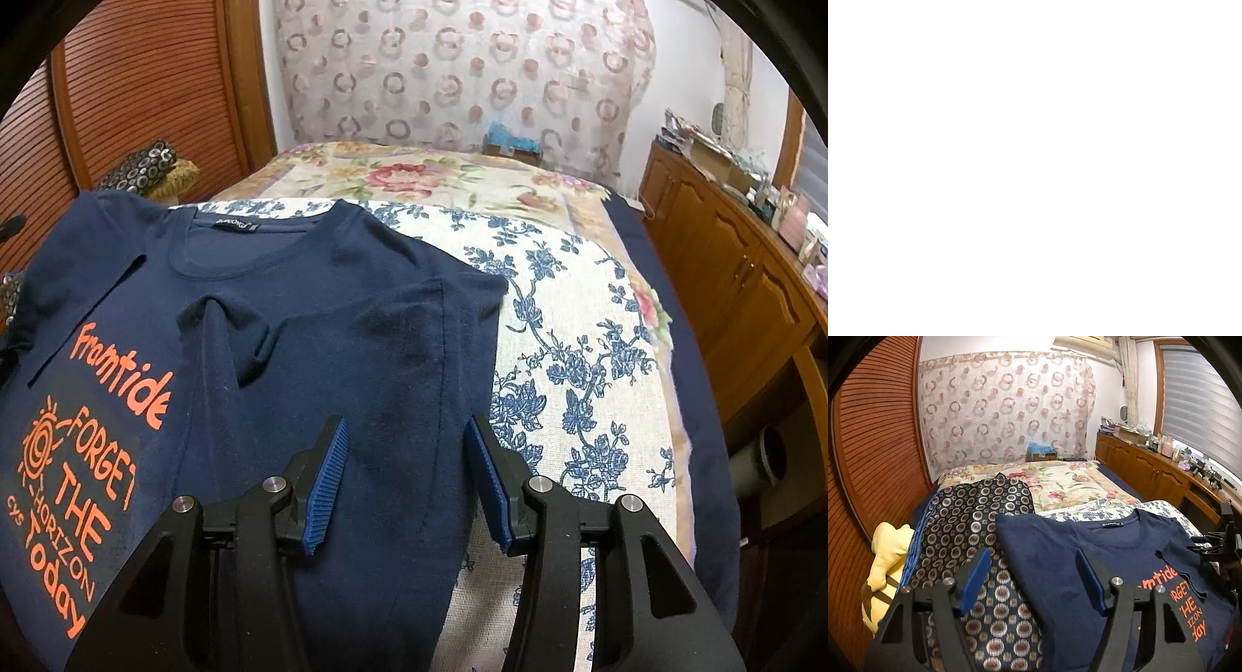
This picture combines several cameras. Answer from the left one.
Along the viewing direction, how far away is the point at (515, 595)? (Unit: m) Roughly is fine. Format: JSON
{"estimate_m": 0.08}

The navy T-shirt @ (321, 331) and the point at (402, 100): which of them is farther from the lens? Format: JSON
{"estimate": "point at (402, 100)"}

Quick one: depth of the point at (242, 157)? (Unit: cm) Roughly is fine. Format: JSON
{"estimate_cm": 106}

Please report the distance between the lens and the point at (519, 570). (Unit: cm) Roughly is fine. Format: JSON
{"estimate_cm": 9}

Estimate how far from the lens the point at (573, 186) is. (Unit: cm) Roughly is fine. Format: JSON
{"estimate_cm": 100}

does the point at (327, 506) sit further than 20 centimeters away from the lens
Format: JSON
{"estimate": false}

